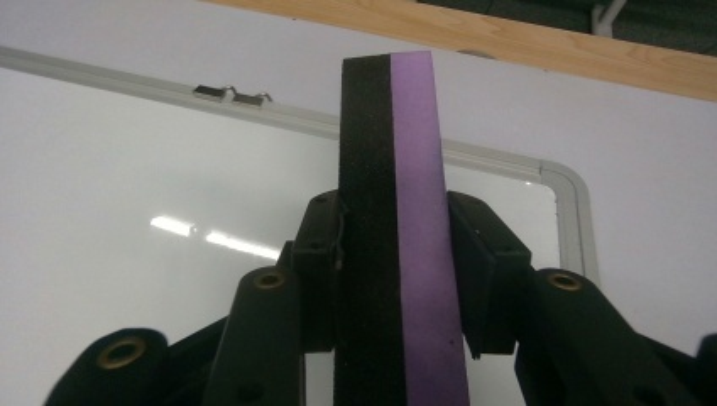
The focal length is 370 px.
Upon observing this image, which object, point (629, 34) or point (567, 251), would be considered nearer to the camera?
point (567, 251)

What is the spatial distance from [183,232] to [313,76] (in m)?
0.141

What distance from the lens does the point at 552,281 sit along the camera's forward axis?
2.69 inches

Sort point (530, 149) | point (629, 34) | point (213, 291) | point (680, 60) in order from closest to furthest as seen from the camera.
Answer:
1. point (213, 291)
2. point (530, 149)
3. point (680, 60)
4. point (629, 34)

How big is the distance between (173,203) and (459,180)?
0.496ft

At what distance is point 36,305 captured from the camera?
0.156 meters

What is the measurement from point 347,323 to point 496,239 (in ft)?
0.118

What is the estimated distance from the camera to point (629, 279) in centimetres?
18.4

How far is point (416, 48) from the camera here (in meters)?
0.288

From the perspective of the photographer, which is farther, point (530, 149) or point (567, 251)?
point (530, 149)

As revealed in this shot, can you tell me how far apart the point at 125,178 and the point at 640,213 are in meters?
0.284

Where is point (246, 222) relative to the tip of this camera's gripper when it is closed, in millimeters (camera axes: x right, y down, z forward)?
(-64, 3, 70)

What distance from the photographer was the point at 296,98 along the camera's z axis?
0.244 m

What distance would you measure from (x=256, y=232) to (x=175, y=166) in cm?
6.3

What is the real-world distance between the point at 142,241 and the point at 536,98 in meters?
0.261

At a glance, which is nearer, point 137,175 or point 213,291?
point 213,291

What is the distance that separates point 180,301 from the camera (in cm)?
16.0

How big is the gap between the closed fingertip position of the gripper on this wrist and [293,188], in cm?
9.4

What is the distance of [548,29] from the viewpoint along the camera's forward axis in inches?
13.66

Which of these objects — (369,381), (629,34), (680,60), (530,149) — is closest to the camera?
(369,381)

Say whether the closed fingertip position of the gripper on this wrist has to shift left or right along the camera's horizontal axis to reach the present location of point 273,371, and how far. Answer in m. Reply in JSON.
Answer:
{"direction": "left", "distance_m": 0.020}

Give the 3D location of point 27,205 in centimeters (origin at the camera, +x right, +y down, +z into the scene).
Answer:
(-16.4, 0.1, 18.2)

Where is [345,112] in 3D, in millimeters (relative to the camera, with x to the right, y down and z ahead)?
(-3, -26, 105)

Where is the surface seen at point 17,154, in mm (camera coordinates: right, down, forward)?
(-184, -26, 198)

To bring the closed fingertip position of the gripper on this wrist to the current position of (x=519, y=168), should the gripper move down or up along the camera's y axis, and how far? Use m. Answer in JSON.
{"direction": "up", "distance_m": 0.026}

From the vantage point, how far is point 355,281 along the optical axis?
8.4 cm

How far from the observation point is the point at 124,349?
0.057 meters
